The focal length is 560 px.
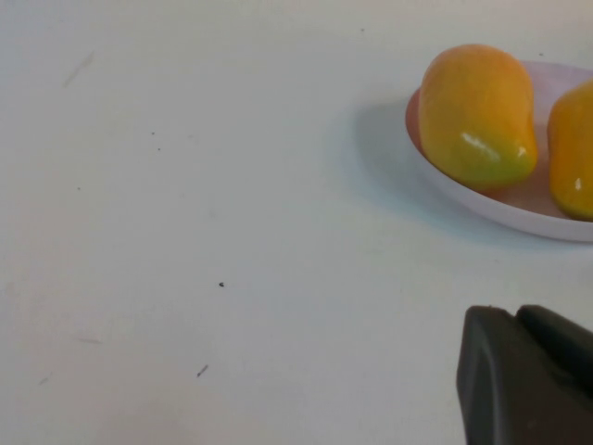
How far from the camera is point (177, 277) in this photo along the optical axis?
0.293m

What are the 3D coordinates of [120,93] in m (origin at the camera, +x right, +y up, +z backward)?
(-0.131, 0.104, -0.430)

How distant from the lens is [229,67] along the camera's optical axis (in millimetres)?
456

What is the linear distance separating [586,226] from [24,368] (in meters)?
0.282

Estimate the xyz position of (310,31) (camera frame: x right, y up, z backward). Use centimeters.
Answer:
(1.6, 17.7, -49.9)

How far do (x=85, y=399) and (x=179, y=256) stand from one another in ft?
0.292

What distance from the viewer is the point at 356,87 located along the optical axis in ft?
1.407

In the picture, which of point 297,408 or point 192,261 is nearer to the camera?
point 297,408

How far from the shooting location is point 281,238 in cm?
31.2

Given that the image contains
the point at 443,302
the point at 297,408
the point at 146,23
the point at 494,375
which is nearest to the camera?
the point at 494,375

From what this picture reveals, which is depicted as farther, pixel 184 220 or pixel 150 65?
pixel 150 65

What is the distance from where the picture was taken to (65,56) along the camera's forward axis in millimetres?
474

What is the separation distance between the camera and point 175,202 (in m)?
0.336

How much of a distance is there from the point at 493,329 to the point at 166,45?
0.448 m

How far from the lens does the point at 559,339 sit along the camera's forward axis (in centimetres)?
9.5

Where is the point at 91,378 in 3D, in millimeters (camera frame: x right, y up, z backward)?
(-90, -66, -251)

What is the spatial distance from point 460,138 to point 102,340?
0.210m

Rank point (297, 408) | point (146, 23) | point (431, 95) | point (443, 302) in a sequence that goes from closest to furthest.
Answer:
point (297, 408)
point (443, 302)
point (431, 95)
point (146, 23)

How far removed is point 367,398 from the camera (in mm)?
241

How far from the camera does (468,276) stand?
28.9cm

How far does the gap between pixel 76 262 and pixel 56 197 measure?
0.061 meters

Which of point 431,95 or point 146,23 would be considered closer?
point 431,95

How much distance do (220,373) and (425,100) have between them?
194 mm
